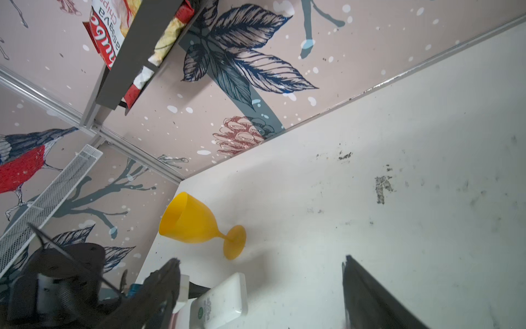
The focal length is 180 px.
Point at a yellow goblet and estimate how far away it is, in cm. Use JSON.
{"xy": [189, 224], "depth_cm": 33.2}
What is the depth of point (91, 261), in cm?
22.5
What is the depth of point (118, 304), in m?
0.252
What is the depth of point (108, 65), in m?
0.361
